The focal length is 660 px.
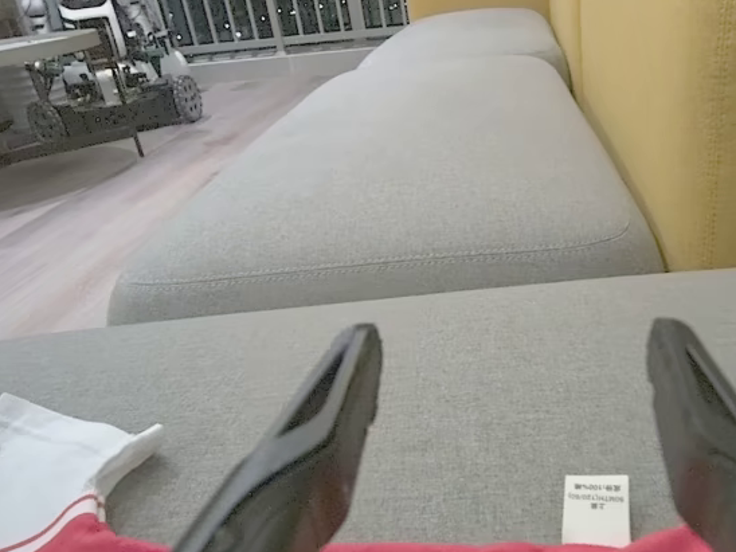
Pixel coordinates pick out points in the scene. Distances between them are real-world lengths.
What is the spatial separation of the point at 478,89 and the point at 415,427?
3.012ft

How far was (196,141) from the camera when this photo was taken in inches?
110.29

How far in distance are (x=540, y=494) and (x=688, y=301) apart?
198 mm

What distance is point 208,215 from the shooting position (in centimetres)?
75.2

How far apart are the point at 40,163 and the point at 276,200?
94.66 inches

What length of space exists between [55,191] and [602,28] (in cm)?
193.9

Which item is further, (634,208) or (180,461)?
(634,208)

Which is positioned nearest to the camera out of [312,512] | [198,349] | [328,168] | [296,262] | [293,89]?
[312,512]

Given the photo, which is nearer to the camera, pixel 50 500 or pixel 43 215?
pixel 50 500

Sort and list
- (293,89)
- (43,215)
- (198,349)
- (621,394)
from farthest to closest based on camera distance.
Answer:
(293,89) → (43,215) → (198,349) → (621,394)

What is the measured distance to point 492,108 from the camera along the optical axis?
39.13 inches

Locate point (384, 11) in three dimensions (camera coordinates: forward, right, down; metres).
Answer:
(3.876, 0.103, -1.515)

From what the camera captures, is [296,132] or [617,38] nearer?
[617,38]

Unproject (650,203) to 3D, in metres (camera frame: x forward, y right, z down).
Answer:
(0.663, 0.297, -0.078)

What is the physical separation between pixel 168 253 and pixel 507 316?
411 millimetres

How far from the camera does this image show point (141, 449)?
1.103 ft

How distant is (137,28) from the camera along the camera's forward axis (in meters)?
3.03

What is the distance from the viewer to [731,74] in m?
0.49

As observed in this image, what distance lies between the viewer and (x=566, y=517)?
0.798ft

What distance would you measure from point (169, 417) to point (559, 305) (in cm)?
23.6

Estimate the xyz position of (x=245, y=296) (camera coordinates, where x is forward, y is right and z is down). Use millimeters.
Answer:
(660, -112, 19)

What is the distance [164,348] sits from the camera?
0.46 meters

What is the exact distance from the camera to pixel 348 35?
13.085 feet
